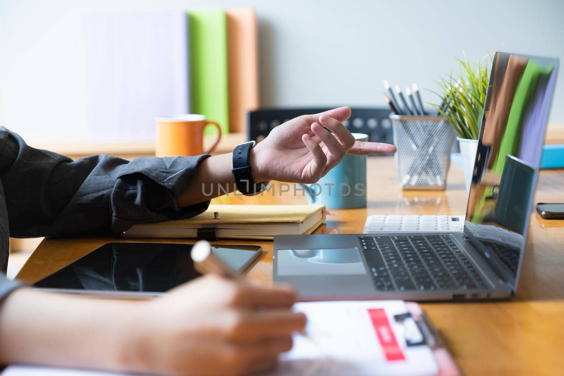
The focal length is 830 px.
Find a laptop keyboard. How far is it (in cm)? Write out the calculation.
Position in the image: (418, 263)
Edges: (363, 253), (479, 274)
Apparent span = sqrt((479 - 363)^2 + (274 - 253)^2) = 118 px
Actual span: about 10.2 cm
Depth = focal length * actual span / apparent span = 830 * 10.2 / 118 = 71.7 cm
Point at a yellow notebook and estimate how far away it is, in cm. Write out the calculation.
Position in the image: (238, 223)
Edges: (123, 235), (324, 216)
Apparent span = sqrt((324 - 123)^2 + (235 - 216)^2) = 202 px
Actual span: about 21.2 cm
Depth = focal length * actual span / apparent span = 830 * 21.2 / 202 = 87.1 cm
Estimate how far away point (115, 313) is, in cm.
57.5
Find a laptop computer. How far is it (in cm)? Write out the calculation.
Position in the image: (483, 221)
Edges: (302, 298), (557, 70)
Apparent span = sqrt((557 - 302)^2 + (298 - 70)^2) = 342 px
Actual span: about 29.8 cm
Depth = focal length * actual span / apparent span = 830 * 29.8 / 342 = 72.3 cm
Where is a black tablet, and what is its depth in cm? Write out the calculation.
Position in the image: (138, 268)
Edges: (33, 285), (260, 253)
Apparent span = sqrt((260 - 33)^2 + (285 - 253)^2) = 229 px
Actual span: about 20.5 cm
Depth = focal length * actual span / apparent span = 830 * 20.5 / 229 = 74.3 cm
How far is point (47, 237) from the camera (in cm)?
86.5
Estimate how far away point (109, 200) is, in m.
0.86
